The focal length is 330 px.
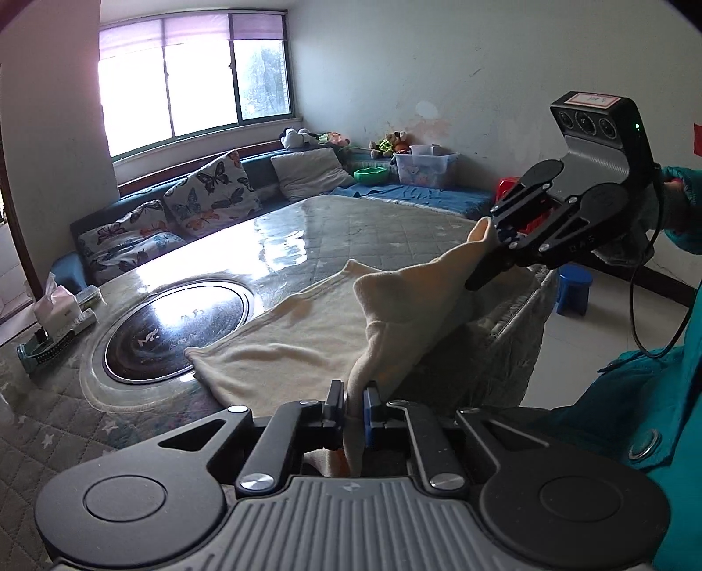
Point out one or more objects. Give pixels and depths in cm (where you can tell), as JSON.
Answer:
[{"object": "round dark inset", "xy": [175, 325], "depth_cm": 42.5}, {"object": "tissue box", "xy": [57, 307]}, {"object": "quilted table", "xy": [373, 224], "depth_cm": 68.9}, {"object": "blue stool", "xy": [574, 287], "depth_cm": 138.7}, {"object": "cream cloth garment", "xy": [298, 347], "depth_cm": 34.4}]

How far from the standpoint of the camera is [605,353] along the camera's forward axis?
3.912 feet

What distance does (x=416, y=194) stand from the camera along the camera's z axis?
82.19 inches

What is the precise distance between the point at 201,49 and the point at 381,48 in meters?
1.737

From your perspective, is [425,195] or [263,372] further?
[425,195]

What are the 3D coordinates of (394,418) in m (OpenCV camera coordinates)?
(0.014, 0.039, 0.110)

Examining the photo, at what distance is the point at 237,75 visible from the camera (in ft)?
8.350

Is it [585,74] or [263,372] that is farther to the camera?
[585,74]

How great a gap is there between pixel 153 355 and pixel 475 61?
8.143ft

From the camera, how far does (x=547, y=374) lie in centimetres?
116.4

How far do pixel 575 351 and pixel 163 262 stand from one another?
5.272ft

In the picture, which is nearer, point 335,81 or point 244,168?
point 244,168

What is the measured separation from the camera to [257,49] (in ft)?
8.298

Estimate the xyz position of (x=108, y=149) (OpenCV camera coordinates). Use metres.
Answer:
(-1.647, -1.070, 1.528)

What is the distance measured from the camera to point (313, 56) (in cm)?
257.1

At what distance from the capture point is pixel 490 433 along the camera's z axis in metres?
0.087

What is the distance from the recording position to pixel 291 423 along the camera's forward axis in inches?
3.61

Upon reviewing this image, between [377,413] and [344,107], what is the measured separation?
3253 mm
